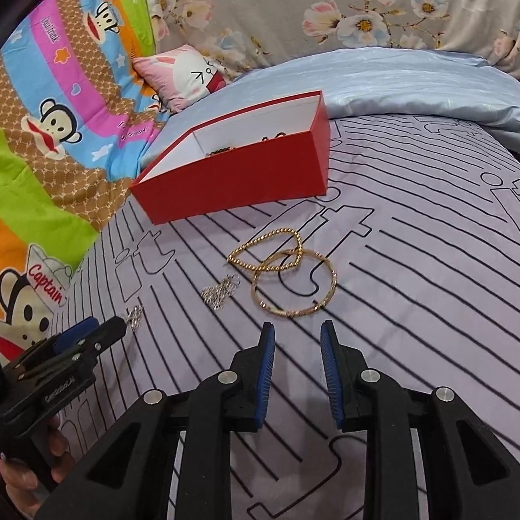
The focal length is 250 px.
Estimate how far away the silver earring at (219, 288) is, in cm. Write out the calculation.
Physical size ≈ 3.2 cm
Opposite edges: (207, 305), (231, 274)
Size in pixels = √((231 - 207)² + (305 - 274)²) = 39 px
Depth = focal length × physical size / size in pixels = 250 × 3.2 / 39 = 20.5 cm
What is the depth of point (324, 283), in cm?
16.9
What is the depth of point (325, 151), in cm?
24.5
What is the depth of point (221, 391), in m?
0.069
